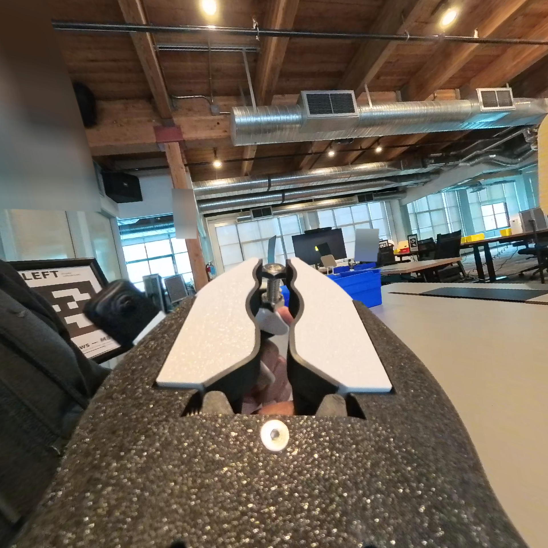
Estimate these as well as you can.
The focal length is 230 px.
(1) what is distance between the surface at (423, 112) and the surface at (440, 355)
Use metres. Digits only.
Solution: 4.15
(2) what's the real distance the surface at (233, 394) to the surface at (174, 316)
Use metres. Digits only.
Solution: 0.03
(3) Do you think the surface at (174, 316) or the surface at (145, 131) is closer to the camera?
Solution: surface at (174, 316)
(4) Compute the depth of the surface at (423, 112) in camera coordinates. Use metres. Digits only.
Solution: 3.19
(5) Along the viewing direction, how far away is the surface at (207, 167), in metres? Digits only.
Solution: 4.84
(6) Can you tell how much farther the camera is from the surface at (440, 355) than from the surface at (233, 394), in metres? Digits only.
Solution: 0.24
